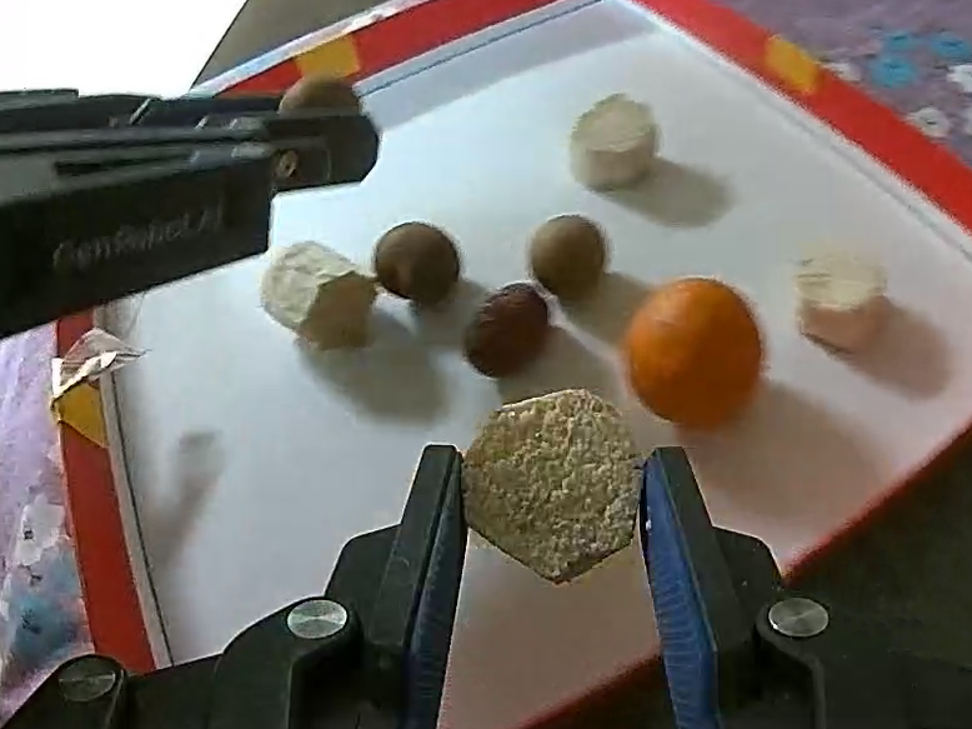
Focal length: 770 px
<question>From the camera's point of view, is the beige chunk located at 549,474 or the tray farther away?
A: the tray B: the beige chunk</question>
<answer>A</answer>
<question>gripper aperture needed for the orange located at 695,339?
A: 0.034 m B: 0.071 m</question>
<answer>A</answer>
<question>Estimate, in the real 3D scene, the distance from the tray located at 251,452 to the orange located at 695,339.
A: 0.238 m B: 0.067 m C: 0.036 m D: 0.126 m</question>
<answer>D</answer>
